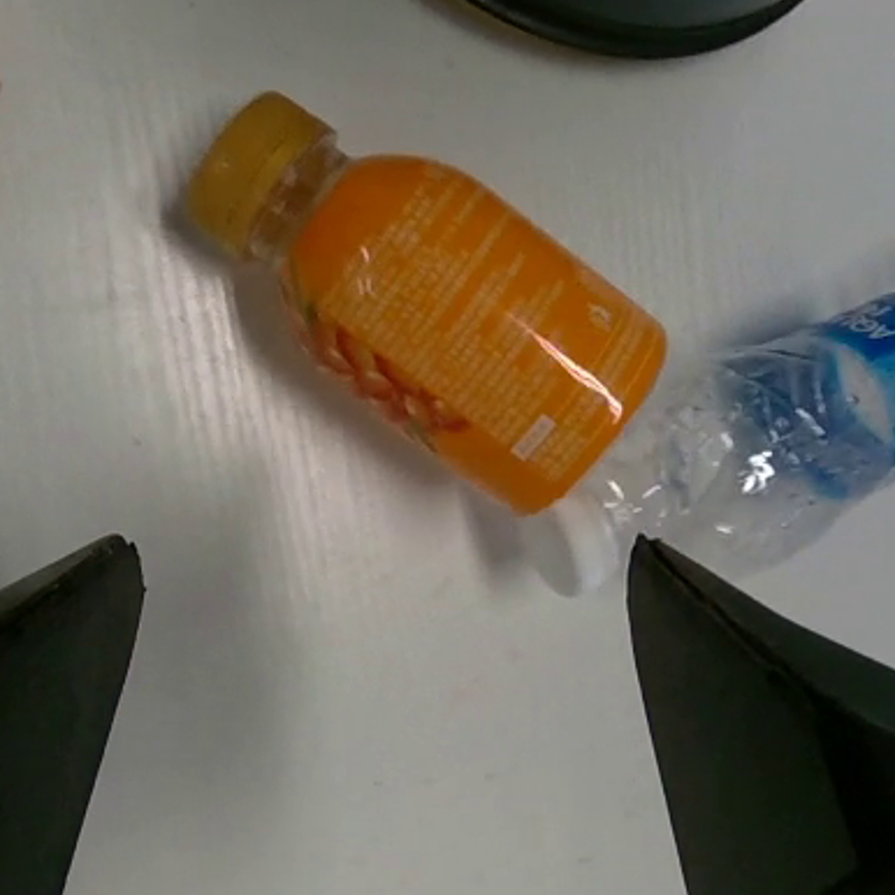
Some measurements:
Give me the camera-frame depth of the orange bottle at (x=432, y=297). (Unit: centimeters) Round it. 20 cm
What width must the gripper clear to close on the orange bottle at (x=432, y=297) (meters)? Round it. 0.06 m
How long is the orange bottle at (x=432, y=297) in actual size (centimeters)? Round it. 12 cm
